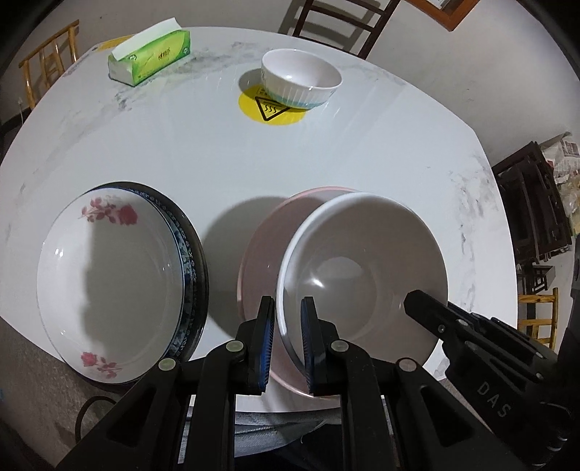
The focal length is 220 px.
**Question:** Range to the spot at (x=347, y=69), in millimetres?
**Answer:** Relative to the camera, the spot at (x=347, y=69) sits at a depth of 365mm.

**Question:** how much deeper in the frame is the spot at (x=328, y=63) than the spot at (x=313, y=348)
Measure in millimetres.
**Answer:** Measured from the camera, the spot at (x=328, y=63) sits behind the spot at (x=313, y=348) by 171mm.

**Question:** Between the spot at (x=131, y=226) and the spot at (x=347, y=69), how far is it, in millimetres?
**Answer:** From the spot at (x=347, y=69) to the spot at (x=131, y=226) it is 503mm.

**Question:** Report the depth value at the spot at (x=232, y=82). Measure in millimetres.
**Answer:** The distance between the camera and the spot at (x=232, y=82) comes out to 270mm.

